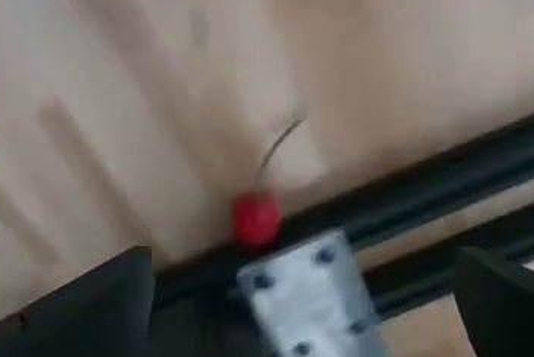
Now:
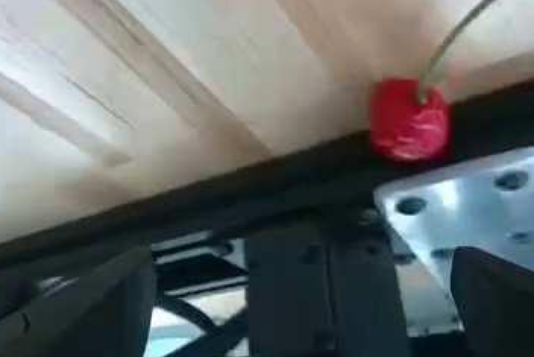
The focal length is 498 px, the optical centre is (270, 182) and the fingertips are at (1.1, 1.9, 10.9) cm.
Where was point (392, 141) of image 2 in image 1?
[245, 229]
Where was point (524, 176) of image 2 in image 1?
[334, 249]
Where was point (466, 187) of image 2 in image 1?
[298, 262]
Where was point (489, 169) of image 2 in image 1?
[310, 244]
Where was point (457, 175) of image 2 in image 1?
[289, 251]
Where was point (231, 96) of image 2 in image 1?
[141, 204]
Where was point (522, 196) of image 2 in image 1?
[339, 273]
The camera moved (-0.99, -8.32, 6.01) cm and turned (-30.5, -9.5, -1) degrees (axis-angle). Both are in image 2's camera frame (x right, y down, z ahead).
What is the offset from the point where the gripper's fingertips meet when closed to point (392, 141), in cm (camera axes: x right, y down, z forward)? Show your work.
Match in image 1: (245, 229)
Lens distortion: small
Corrected for the turn = (245, 229) rotated by (30.5, 9.5, 1) degrees = (333, -52)
Shift in y = -52 − 141 = -193 px
Pixels from centre = -52 − 182 = -234 px
Depth = (focal length × move down − pixels from centre × move ahead) ÷ shift = (498 × (-8.32) − (-234) × 6.01) ÷ (-193) = (-4143.36 − (-1406.34)) ÷ (-193) = -2737.02 ÷ (-193) = 14.2 cm
Right of the camera = (x − centre x) × depth ÷ focal length = (392 − 270) × 14.2 ÷ 498 = 3.5 cm
Down from the camera = (y − centre y) × depth ÷ focal length = (141 − 182) × 14.2 ÷ 498 = -1.2 cm
Offset = (right, down, depth) − fingertips = (3.5, -1.2, 14.2) − (1.1, 1.9, 10.9) = (2.4, -3.1, 3.3) cm
Is that point where the fingertips would close? no
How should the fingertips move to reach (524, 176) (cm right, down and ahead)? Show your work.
Match in image 1: (334, 249)
Lens distortion: small
Corrected for the turn = (334, 249) rotated by (30.5, 9.5, 1) degrees = (432, -29)
Shift in y = -29 − 176 = -205 px
Pixels from centre = -29 − 182 = -211 px
Depth = (focal length × move down − pixels from centre × move ahead) ÷ shift = (498 × (-8.32) − (-211) × 6.01) ÷ (-205) = (-4143.36 − (-1268.11)) ÷ (-205) = -2875.25 ÷ (-205) = 14.0 cm
Right of the camera = (x − centre x) × depth ÷ focal length = (524 − 270) × 14.0 ÷ 498 = 7.1 cm
Down from the camera = (y − centre y) × depth ÷ focal length = (176 − 182) × 14.0 ÷ 498 = -0.2 cm
Offset = (right, down, depth) − fingertips = (7.1, -0.2, 14.0) − (1.1, 1.9, 10.9) = (6.0, -2.1, 3.1) cm
Is that point where the fingertips would close? no
